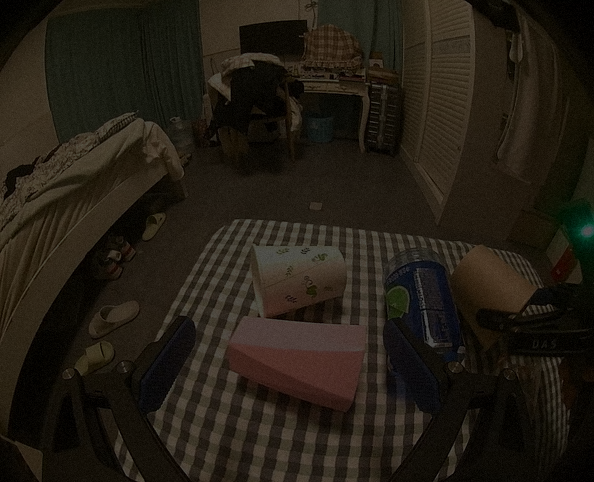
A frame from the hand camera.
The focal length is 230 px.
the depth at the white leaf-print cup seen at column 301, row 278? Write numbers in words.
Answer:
one hundred eighty-nine millimetres
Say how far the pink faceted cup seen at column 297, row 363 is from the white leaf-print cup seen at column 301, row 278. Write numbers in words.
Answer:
seventy-four millimetres
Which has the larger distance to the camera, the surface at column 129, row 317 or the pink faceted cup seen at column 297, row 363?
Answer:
the surface at column 129, row 317
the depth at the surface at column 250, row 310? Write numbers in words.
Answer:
two hundred twenty-five millimetres
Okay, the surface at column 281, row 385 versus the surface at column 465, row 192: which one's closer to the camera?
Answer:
the surface at column 281, row 385
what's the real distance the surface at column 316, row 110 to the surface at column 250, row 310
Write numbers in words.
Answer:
two thousand five hundred thirty-seven millimetres
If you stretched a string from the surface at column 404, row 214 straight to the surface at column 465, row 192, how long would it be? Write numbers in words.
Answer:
four hundred two millimetres
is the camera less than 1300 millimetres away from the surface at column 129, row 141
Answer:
yes
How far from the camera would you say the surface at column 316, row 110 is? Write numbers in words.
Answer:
two thousand one hundred thirty-three millimetres
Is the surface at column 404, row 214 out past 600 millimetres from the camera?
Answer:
yes
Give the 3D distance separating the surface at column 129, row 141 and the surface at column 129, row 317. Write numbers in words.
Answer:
eight hundred eleven millimetres
